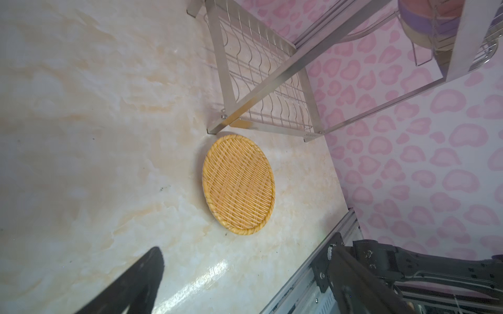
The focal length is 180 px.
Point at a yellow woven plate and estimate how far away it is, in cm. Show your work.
Position in the image: (238, 183)
Edges: (225, 136), (252, 233)
Apparent size = sqrt((252 - 225)^2 + (233 - 136)^2) = 101 px
Physical size: about 17.4 cm
Distance from the camera = focal length * physical size / apparent size = 180 * 17.4 / 101 = 31.0 cm
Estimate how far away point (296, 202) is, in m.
0.469
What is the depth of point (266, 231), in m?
0.368
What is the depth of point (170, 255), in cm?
23.7
